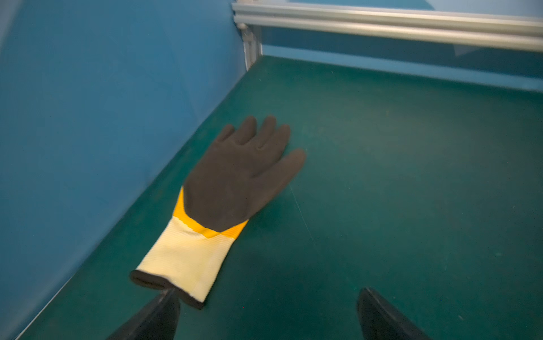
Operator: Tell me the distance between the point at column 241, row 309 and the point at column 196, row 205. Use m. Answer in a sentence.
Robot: The estimated distance from the point at column 196, row 205 to the point at column 241, row 309 is 0.109 meters.
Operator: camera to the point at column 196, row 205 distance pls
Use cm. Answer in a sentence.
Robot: Looking through the camera, the point at column 196, row 205 is about 21.4 centimeters away.
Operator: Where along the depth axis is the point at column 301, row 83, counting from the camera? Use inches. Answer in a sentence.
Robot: The point at column 301, row 83 sits 14.2 inches from the camera.
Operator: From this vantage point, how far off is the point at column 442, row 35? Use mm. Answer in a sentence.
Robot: Looking through the camera, the point at column 442, row 35 is about 303 millimeters away.
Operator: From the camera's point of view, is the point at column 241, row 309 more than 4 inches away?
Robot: yes
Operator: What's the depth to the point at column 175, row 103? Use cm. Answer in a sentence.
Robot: The point at column 175, row 103 appears at a camera distance of 29.8 centimeters.
